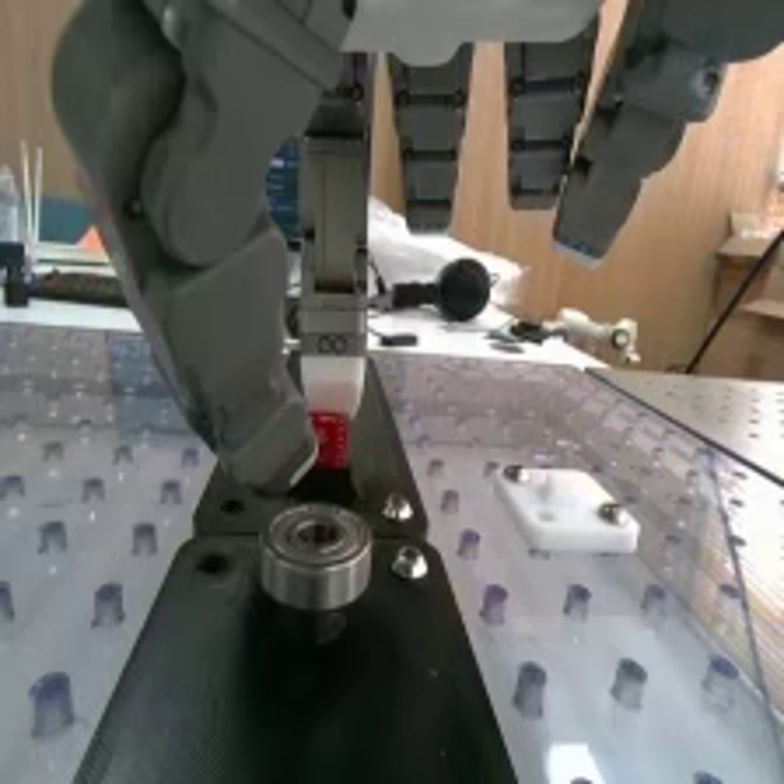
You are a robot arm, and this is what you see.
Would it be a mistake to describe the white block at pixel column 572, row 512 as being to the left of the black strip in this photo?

yes

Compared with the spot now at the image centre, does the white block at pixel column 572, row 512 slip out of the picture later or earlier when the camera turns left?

earlier

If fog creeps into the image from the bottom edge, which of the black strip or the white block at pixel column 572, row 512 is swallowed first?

the black strip

